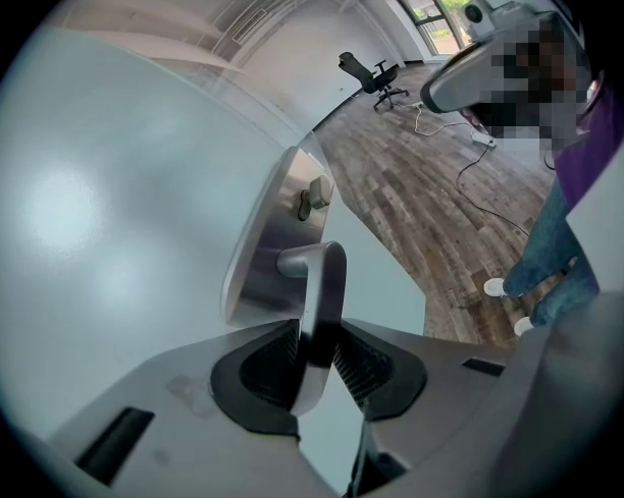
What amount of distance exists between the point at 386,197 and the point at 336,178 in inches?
32.69

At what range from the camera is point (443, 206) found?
88.8cm

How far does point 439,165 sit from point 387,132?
98.1cm

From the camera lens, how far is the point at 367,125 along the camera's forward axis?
193.2cm

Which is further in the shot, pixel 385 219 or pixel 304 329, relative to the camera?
pixel 385 219

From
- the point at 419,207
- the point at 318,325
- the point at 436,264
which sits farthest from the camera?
the point at 419,207

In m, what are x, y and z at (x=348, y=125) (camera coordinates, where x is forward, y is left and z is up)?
(2.346, -0.682, 2.294)

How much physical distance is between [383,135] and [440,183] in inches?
45.46

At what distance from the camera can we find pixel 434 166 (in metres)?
1.019

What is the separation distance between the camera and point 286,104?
2.681 m

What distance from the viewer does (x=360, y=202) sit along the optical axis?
142.1cm

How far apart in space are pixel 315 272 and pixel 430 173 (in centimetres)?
151.5

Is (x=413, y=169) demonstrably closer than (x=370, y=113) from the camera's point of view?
Yes

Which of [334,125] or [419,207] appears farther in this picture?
[334,125]

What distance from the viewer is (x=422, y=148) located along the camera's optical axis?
1157 millimetres

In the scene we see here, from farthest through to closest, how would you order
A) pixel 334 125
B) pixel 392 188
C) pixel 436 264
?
1. pixel 334 125
2. pixel 392 188
3. pixel 436 264

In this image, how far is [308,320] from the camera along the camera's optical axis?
0.312 feet

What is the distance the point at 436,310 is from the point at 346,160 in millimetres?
1997

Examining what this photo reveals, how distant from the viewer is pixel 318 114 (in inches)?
117.78

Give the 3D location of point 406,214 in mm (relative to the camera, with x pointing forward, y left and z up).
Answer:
(1065, -730, 264)

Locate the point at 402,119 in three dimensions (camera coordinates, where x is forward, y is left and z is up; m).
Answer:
(1.486, -1.207, 1.711)

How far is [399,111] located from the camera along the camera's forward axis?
157.5cm

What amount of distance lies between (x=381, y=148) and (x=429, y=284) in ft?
5.285
